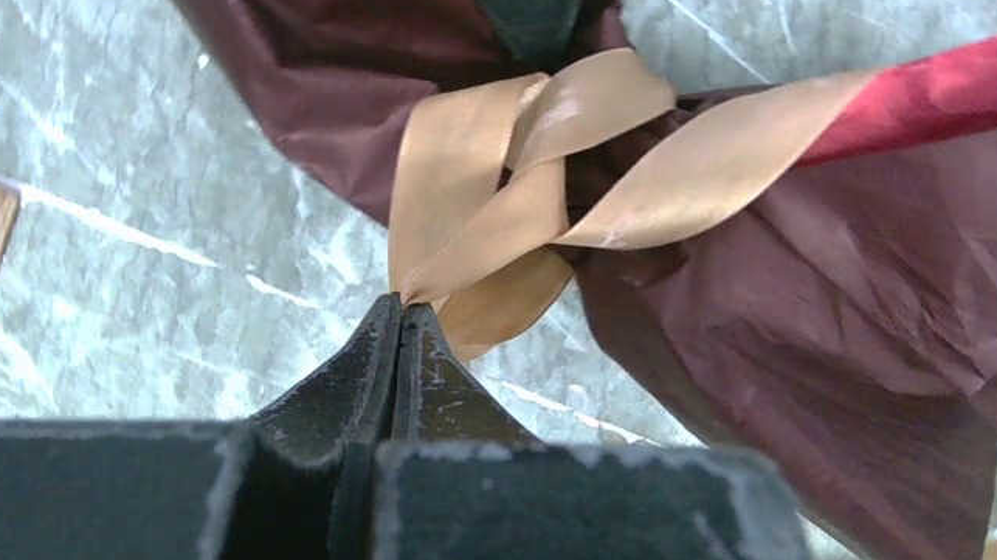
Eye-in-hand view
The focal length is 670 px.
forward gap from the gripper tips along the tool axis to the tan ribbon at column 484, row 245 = 0.018 metres
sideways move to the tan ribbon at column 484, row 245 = 0.018 metres right
